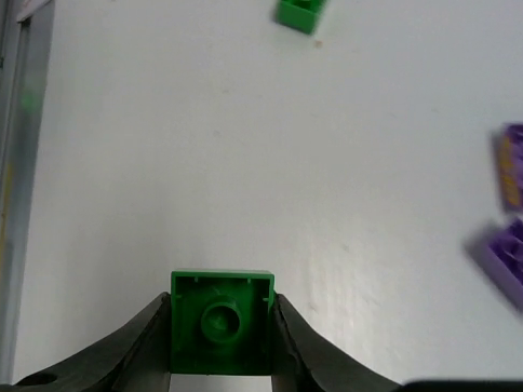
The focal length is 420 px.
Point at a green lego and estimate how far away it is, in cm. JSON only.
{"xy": [220, 307], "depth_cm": 13.2}
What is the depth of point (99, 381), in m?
0.074
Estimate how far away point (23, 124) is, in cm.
31.4
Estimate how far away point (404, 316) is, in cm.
28.3
